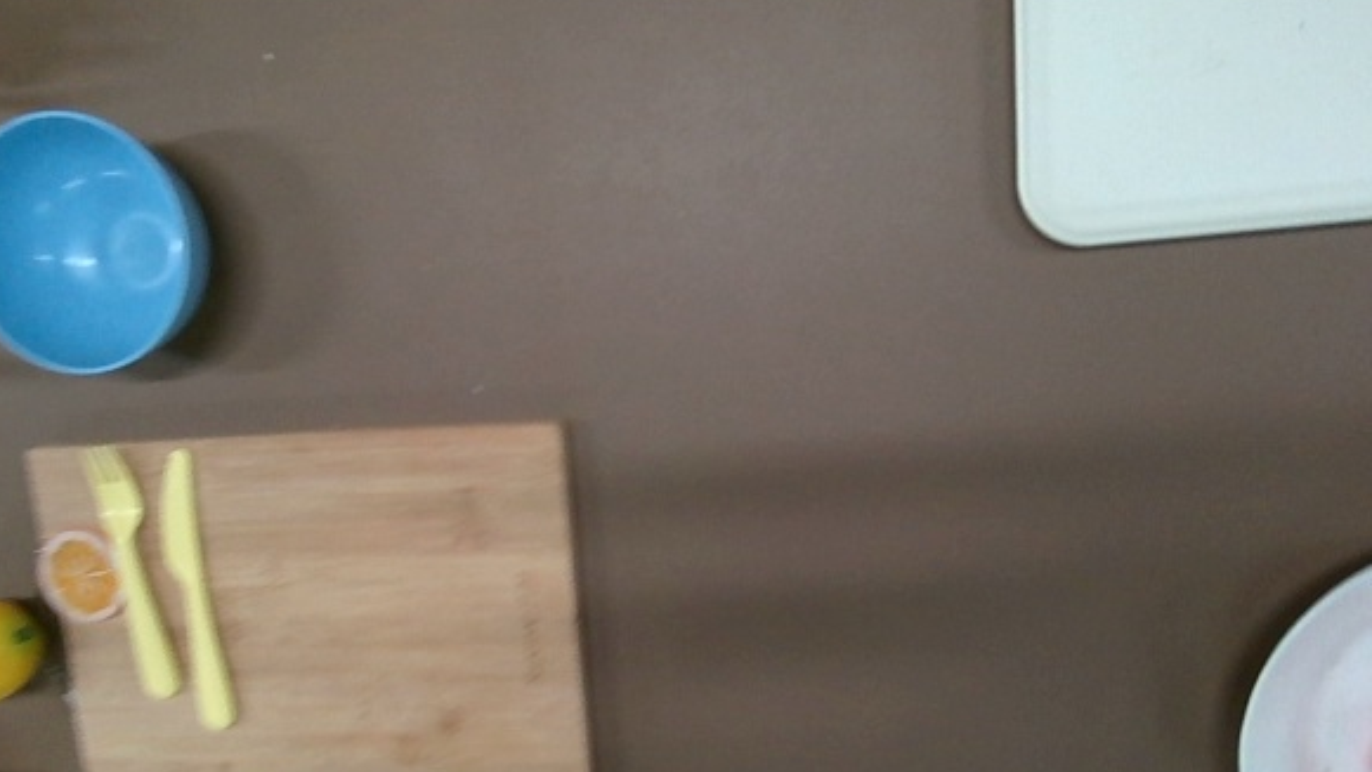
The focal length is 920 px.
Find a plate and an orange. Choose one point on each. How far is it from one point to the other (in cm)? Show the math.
Plate: pixel (1307, 733), depth ≈ 47.5 cm
Orange: pixel (79, 574), depth ≈ 55.6 cm
Gap in the image plane ≈ 69.6 cm
Depth gap = 55.6 − 47.5 = 8.1 cm
Straight-line distance = √(gap in the image plane² + depth gap²) = √(69.6² + 8.1²) = 70.1 cm
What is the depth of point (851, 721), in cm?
52.4
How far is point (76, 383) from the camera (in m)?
0.552
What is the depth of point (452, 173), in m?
0.499
